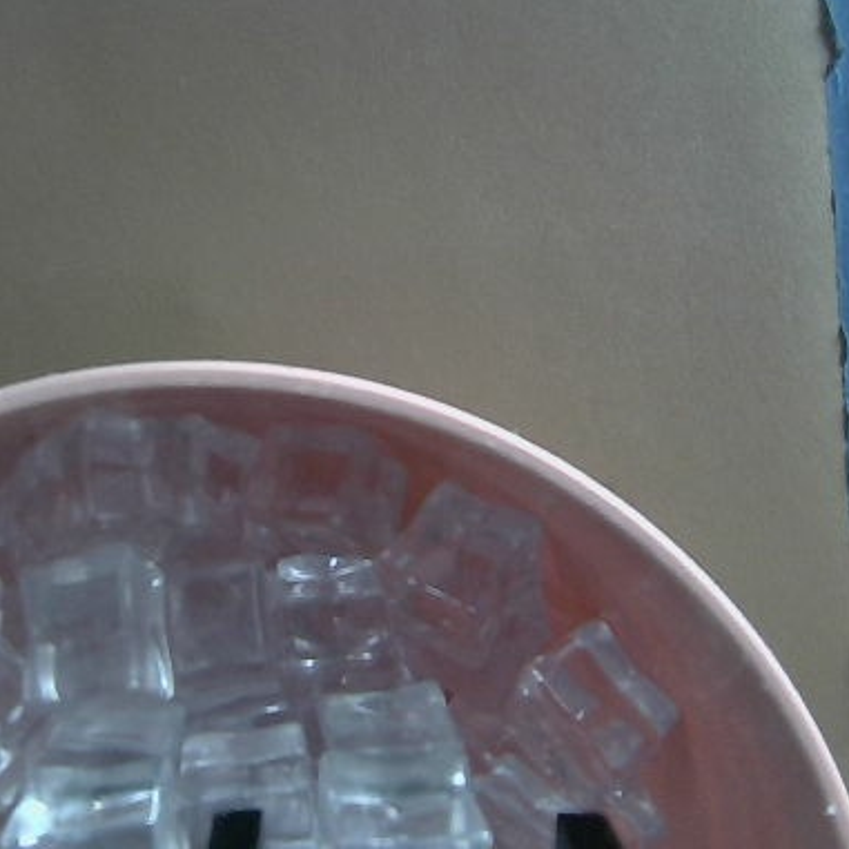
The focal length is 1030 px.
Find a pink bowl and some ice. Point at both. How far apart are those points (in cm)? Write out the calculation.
Pink bowl: pixel (747, 776), depth ≈ 17.1 cm
Ice: pixel (92, 604), depth ≈ 18.8 cm
Offset in the image plane ≈ 11.5 cm
Depth offset = 18.8 - 17.1 = 1.7 cm
Total distance = √(offset in the image plane² + depth offset²) = √(11.5² + 1.7²) = 11.6 cm
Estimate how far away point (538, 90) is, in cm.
24.3
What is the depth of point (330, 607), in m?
0.19
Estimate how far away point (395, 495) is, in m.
0.20
